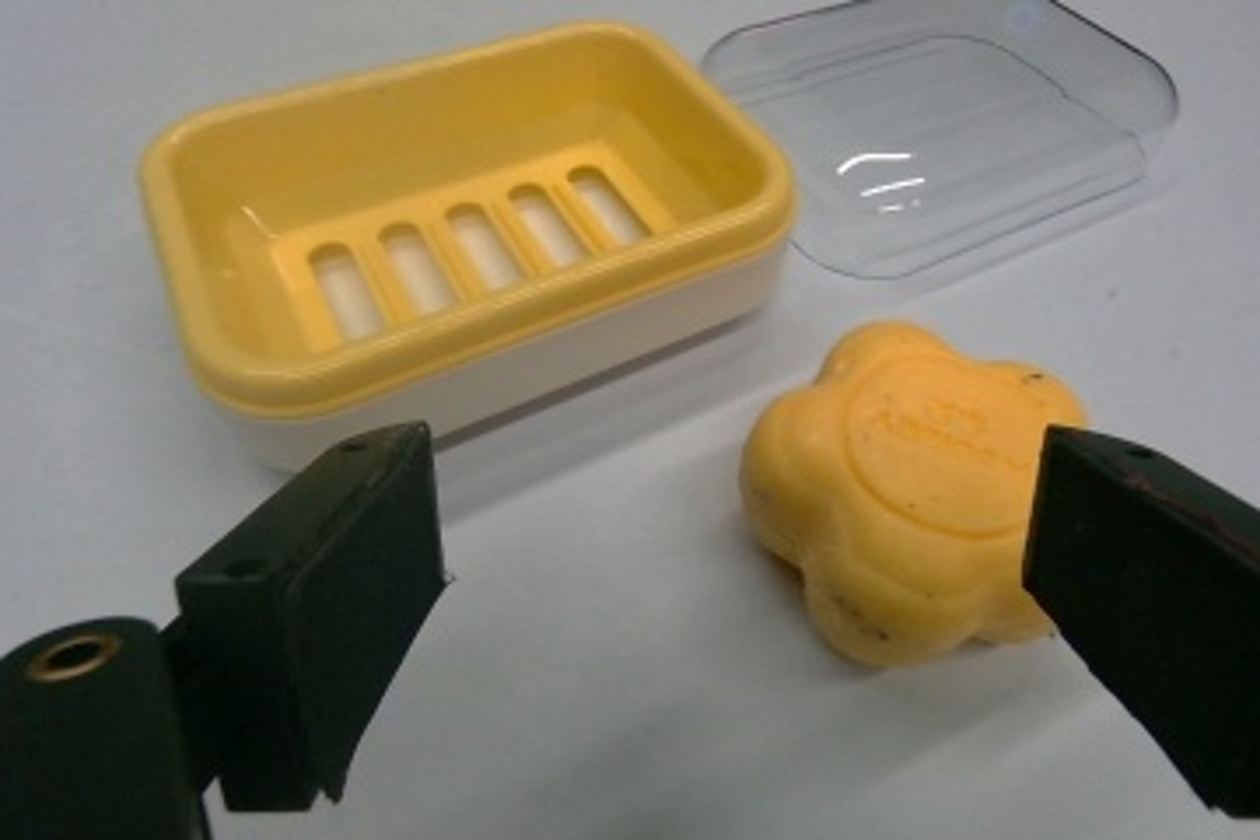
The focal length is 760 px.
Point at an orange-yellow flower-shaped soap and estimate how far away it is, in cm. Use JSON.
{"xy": [890, 453], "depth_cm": 12.6}
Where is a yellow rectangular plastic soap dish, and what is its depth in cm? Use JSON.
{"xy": [453, 225], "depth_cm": 19.8}
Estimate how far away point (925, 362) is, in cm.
13.9
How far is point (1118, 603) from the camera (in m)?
0.079
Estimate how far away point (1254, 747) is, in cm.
6.5
